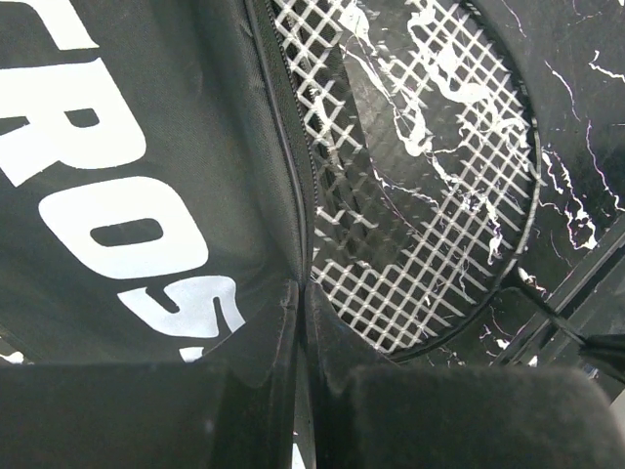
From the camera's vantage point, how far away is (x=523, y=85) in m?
0.273

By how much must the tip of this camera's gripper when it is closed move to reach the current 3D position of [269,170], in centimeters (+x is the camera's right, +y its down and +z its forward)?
(-1.7, -5.1, 6.1)

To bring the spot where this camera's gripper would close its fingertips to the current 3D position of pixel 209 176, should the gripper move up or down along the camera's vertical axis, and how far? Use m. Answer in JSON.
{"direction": "up", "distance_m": 0.047}

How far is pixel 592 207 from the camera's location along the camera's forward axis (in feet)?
1.057

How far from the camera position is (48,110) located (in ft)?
0.576

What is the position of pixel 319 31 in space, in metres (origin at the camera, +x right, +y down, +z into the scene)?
(0.004, -0.106, 0.222)

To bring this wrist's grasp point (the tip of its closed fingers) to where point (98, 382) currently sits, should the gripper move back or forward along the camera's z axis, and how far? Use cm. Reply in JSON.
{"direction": "back", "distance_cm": 11.7}

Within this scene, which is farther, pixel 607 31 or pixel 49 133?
pixel 607 31

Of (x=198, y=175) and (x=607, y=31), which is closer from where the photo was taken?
(x=198, y=175)

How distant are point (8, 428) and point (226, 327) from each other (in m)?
0.202

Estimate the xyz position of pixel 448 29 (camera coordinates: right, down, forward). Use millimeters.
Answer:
(79, -119, 246)

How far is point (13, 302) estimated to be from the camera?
0.200m

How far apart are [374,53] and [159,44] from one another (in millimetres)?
115

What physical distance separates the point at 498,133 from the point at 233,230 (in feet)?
0.601

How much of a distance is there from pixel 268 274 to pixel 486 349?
0.196 metres

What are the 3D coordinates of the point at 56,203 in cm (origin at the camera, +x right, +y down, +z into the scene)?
(-11.5, -1.4, 18.8)

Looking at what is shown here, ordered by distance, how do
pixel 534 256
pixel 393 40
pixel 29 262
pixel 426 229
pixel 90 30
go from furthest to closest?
pixel 534 256
pixel 426 229
pixel 393 40
pixel 29 262
pixel 90 30

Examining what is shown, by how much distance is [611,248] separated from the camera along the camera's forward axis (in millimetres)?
344

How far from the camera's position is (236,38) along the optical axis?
0.187m

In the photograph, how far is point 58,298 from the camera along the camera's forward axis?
20.3 cm

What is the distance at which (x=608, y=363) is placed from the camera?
23.7 cm

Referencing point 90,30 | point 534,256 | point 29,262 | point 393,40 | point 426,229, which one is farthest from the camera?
point 534,256

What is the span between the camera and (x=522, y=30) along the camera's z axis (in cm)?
26.3

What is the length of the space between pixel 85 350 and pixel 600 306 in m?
0.390

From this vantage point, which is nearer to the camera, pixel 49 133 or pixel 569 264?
pixel 49 133

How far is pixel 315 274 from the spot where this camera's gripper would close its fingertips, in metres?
0.108

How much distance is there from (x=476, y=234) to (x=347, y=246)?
9.6 centimetres
